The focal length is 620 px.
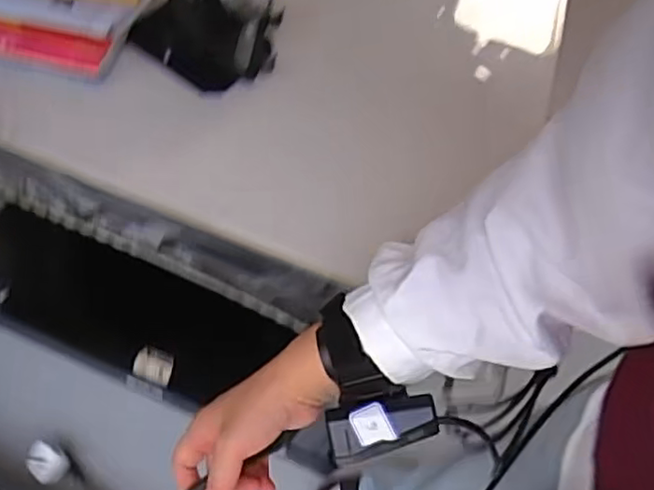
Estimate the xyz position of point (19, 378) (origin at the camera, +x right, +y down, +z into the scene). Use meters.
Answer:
(-0.710, 0.307, 1.390)

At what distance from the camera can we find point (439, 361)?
407 millimetres

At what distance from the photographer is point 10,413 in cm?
136.6

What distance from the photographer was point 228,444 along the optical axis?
41.6cm

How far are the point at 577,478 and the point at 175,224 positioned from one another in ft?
1.213

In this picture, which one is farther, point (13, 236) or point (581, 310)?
point (13, 236)

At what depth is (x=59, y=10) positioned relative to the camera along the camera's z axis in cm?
52.1

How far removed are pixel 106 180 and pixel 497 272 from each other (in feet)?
1.138

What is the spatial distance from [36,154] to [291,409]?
323mm

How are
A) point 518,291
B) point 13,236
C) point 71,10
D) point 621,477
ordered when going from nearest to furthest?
point 518,291 → point 621,477 → point 71,10 → point 13,236

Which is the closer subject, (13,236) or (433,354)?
(433,354)

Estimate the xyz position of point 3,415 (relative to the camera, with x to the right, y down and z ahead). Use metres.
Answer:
(-0.726, 0.383, 1.355)

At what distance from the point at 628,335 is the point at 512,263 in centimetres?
7.3

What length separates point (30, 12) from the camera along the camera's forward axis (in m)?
0.521

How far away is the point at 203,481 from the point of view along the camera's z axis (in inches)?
17.96

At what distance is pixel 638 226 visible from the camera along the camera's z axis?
0.277 m

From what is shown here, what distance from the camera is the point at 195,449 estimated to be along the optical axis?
1.492ft

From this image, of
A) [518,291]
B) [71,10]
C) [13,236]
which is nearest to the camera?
[518,291]

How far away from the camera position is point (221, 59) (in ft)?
1.852

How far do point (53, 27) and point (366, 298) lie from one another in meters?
0.377

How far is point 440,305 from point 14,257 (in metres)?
0.837

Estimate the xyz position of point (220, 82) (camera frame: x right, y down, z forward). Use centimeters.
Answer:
(-10.5, -16.1, 59.4)

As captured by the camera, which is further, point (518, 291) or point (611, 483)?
point (611, 483)
